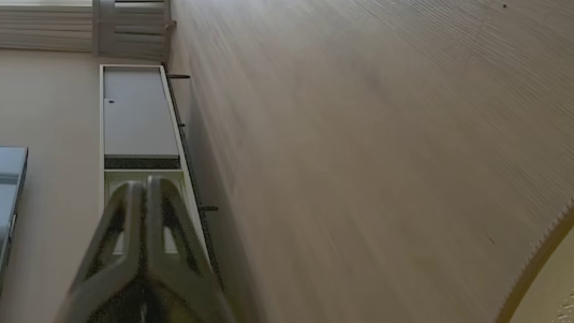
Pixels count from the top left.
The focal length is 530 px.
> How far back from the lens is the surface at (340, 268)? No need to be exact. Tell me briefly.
1.2 m.
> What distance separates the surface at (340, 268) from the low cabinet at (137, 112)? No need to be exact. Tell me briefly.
~1.4 m
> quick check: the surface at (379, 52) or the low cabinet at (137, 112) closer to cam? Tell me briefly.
The closer one is the surface at (379, 52).
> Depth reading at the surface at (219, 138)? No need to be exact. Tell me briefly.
Depth: 2.4 m.
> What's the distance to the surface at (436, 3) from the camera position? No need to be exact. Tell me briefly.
It's about 0.9 m away.
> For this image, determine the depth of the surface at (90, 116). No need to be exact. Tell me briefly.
About 2.9 m from the camera.
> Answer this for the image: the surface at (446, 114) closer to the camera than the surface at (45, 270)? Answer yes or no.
yes
